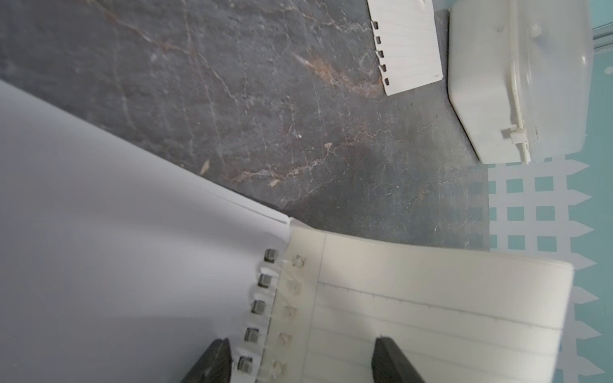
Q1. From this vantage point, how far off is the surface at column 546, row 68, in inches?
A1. 12.2 inches.

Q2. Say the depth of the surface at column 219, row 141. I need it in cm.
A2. 10.1 centimetres.

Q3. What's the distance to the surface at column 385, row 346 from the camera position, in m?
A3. 0.086 metres.

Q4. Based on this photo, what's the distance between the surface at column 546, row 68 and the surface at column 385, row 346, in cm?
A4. 36.3 centimetres.

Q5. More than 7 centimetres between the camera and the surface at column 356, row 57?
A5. Yes.

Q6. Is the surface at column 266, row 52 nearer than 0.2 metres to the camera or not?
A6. Yes.

